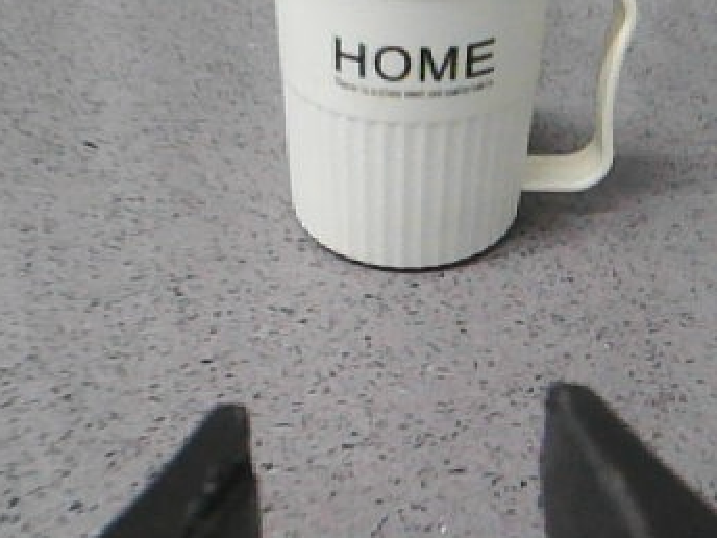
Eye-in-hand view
[request] How much farther away does the surface at [171, 13] sit than the surface at [561, 172]? Measure in mm. A rough figure will do. Reply in plain English.
[reply] Behind the surface at [561, 172], at a greater camera distance, sits the surface at [171, 13], by 122 mm.
[request] Give me the range from the camera to the surface at [319, 84]. Measure in mm. A rough figure will do. Reply in plain English.
[reply] The camera's distance to the surface at [319, 84] comes out to 289 mm.
[request] Depth reading at the surface at [297, 374]? Measure in mm. A rough figure will do. Reply in plain English.
[reply] Seen from the camera, the surface at [297, 374] lies at a depth of 289 mm.
[request] Depth reading at the surface at [151, 9]? Measure in mm. A rough figure will do. Reply in plain English.
[reply] Relative to the camera, the surface at [151, 9] sits at a depth of 469 mm.
[request] Could you estimate how far the surface at [359, 86] is from the camera? Measure in mm. A rough figure will do. Reply in plain English.
[reply] The estimated depth of the surface at [359, 86] from the camera is 282 mm.
[request] Checking: how far is the surface at [359, 86] from the surface at [561, 172]? Measure in mm. A rough figure will do. Reply in plain English.
[reply] The surface at [561, 172] lies at a distance from the surface at [359, 86] of about 94 mm.
[request] Depth reading at the surface at [574, 111]? Measure in mm. A rough figure will do. Reply in plain English.
[reply] The image puts the surface at [574, 111] at a depth of 404 mm.
